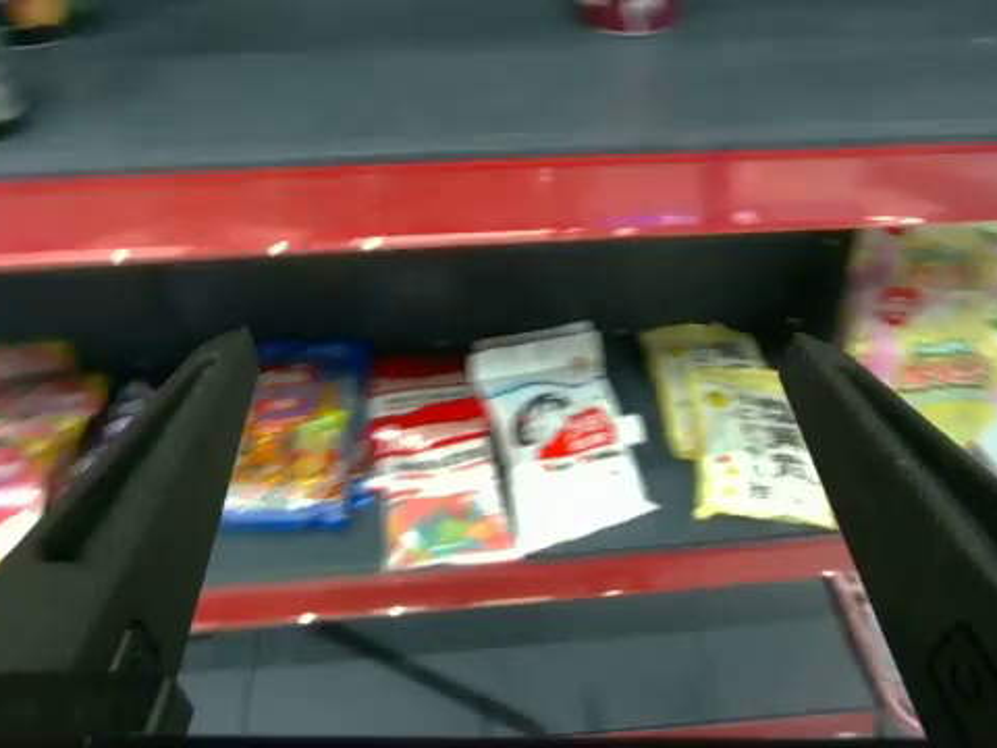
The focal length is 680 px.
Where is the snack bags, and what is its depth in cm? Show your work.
Location: (534, 449)
Opposite edges: (503, 449), (637, 417)
Size in pixels = sqrt((637 - 503)**2 + (449 - 417)**2) = 138 px
True size ~ 14.6 cm
Depth = focal length * true size / size in pixels = 680 * 14.6 / 138 = 71.9 cm
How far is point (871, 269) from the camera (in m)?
0.712
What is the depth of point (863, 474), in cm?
9.9
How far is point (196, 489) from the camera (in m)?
0.098
